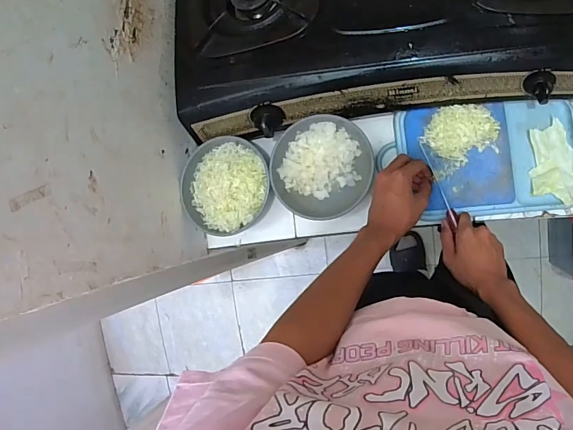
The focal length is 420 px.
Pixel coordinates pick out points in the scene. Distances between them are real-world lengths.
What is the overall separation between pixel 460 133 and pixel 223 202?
396 mm

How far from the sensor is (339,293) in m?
0.488

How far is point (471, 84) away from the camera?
1.893 feet

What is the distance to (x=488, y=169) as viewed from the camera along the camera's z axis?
24.38 inches

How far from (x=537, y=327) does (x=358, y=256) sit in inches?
9.77

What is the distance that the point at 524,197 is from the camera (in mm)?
607

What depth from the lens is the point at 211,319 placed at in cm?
171.5

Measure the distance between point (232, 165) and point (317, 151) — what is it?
0.142 m

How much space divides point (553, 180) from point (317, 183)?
1.289 feet

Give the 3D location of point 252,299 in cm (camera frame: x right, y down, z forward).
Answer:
(-14.4, 33.6, 168.8)

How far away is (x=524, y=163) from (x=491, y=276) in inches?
8.74

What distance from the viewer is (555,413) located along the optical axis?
0.264 meters

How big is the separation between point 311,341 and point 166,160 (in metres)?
0.415

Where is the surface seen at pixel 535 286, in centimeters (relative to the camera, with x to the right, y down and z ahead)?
(91.8, 24.9, 135.2)

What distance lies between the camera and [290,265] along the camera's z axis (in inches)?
63.48

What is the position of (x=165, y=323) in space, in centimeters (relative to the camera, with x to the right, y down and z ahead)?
(-56.4, 46.1, 181.3)

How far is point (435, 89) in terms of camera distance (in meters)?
0.593

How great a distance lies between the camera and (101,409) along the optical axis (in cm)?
178.9
